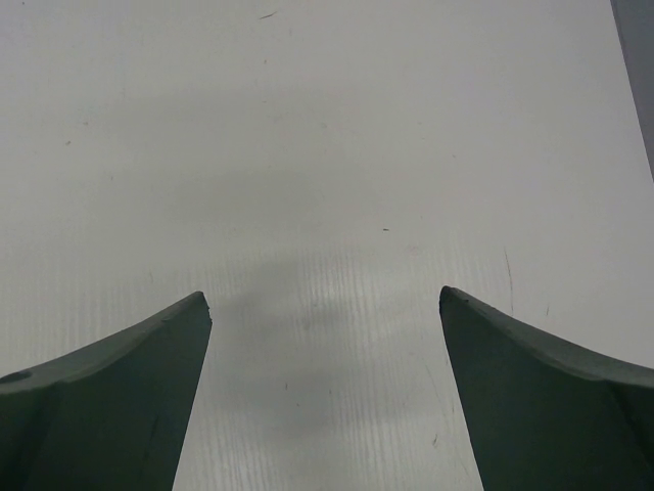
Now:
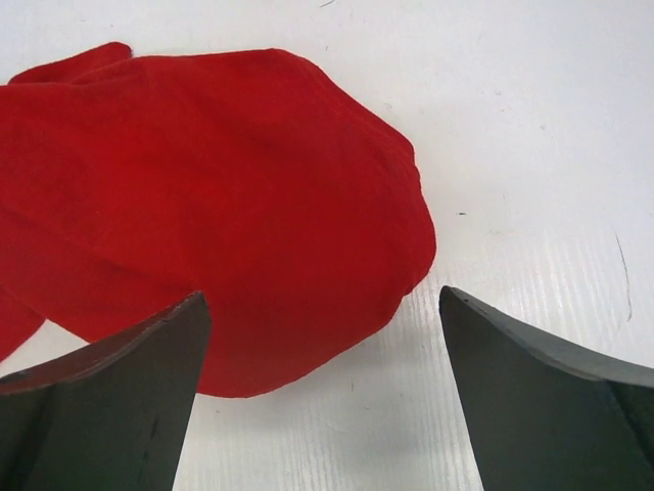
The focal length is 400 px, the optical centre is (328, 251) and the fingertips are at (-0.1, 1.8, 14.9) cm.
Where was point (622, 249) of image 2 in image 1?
[509, 264]
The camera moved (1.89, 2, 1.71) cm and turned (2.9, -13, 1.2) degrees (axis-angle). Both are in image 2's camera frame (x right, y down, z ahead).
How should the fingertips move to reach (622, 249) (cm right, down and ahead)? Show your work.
In image 1: (509, 264)
Lens distortion: small
Corrected for the turn = (509, 264) rotated by (-2.9, 13, -1.2) degrees = (635, 282)
Disparity in y = 282 - 249 = 33 px
Pixels from centre = 282 - 251 = 31 px
Depth = (focal length · move down - pixels from centre · move ahead) / disparity = (400 · 2 - 31 · 1.71) / 33 = (800 - 53.01) / 33 = 746.99 / 33 = 22.6 cm
Right of the camera ≈ 16.9 cm
Down from the camera ≈ -0.1 cm
From the fingertips = (right, down, depth) - fingertips = (16.9, -0.1, 22.6) - (-0.1, 1.8, 14.9) = (17.0, -1.9, 7.7) cm
If I closed now, would that point be between the fingertips? no
